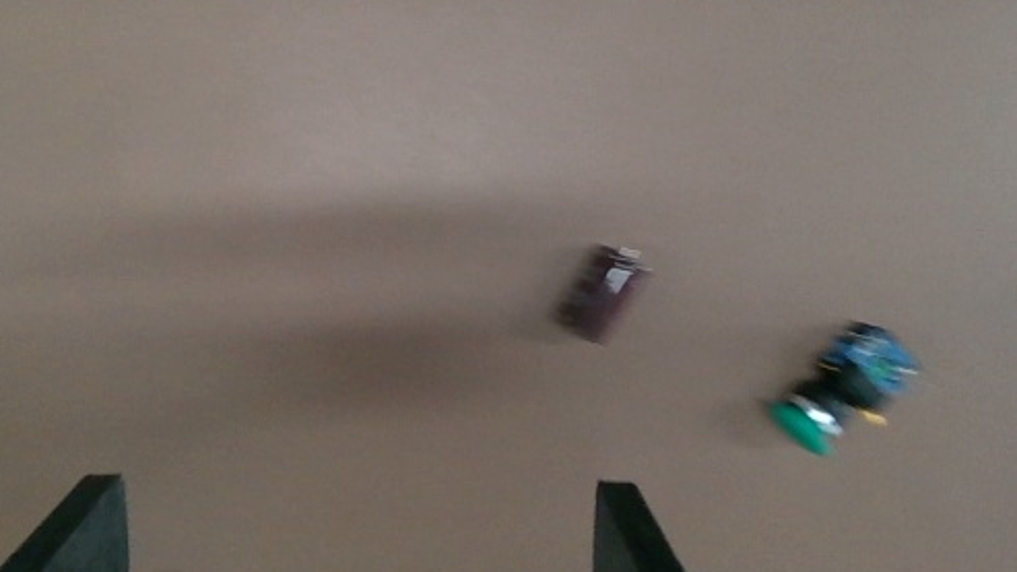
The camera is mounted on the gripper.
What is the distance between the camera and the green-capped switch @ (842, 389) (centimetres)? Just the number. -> 45.6
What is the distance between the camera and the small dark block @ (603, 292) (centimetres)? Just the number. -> 44.9
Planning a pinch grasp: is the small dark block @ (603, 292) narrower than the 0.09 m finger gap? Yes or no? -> yes
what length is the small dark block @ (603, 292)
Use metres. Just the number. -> 0.061
